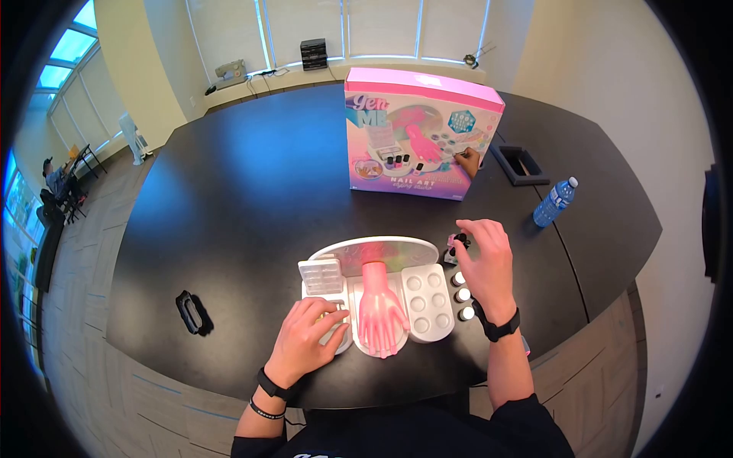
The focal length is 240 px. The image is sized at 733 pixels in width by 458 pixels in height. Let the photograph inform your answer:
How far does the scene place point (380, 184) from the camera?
592mm

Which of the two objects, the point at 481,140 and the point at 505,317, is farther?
the point at 481,140

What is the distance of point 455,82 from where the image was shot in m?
0.378

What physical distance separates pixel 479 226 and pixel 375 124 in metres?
0.279

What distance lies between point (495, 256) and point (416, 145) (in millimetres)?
296

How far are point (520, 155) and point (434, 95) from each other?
26.26 inches

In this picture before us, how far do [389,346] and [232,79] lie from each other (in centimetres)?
273.3

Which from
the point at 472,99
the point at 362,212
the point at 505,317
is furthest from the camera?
the point at 362,212

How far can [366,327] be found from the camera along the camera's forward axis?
0.381 meters

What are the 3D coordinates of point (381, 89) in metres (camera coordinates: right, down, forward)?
(0.033, -0.242, 0.373)

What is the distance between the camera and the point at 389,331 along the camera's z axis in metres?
0.378

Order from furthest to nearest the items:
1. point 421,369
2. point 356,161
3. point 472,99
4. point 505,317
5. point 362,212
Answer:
point 362,212 → point 356,161 → point 421,369 → point 472,99 → point 505,317

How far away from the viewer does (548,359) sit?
93.7cm

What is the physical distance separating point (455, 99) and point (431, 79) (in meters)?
0.061

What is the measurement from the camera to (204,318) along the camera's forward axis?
424 mm

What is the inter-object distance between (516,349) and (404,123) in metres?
0.452

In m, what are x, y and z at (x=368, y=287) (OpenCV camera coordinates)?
(0.010, 0.116, 0.420)

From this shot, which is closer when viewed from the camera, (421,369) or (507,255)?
(507,255)

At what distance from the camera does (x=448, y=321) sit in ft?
1.326

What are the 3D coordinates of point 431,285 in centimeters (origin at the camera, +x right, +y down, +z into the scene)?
(13.7, 12.4, 44.3)

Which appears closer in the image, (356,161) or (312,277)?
(312,277)

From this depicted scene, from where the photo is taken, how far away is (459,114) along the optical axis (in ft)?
1.273

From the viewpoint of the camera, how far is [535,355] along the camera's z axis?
0.409m
